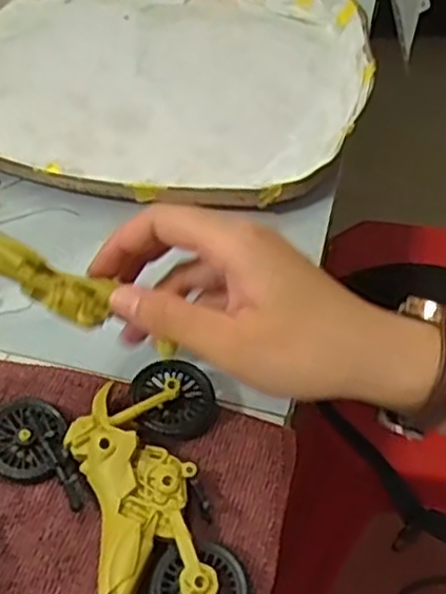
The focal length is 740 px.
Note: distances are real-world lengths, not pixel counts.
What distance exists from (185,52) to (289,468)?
302 mm

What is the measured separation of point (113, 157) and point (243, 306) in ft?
0.638

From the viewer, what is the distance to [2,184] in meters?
0.433

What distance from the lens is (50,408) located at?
0.328 metres

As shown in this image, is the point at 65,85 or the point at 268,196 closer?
the point at 268,196

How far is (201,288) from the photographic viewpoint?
1.104ft

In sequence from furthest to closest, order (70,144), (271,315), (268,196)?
1. (70,144)
2. (268,196)
3. (271,315)

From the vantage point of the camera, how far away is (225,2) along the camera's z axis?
21.16 inches

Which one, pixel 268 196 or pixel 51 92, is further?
pixel 51 92

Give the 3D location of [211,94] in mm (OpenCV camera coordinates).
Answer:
(-8, -132, 477)

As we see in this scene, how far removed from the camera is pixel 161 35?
51.0 centimetres

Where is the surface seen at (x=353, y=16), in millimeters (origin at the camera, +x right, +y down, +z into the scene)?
(88, -191, 503)

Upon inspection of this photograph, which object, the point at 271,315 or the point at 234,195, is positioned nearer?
the point at 271,315

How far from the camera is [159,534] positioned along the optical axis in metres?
0.291

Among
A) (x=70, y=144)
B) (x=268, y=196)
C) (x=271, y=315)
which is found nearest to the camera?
(x=271, y=315)

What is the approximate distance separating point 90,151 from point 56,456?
209 mm

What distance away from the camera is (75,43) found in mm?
509

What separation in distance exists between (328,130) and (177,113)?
95mm

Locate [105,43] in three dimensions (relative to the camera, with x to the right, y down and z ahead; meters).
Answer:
(-0.082, -0.177, 0.507)

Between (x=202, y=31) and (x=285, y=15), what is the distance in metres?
0.061

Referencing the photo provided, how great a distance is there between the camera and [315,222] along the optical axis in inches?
16.76

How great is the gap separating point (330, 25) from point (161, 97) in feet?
0.441

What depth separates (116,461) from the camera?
0.301 metres
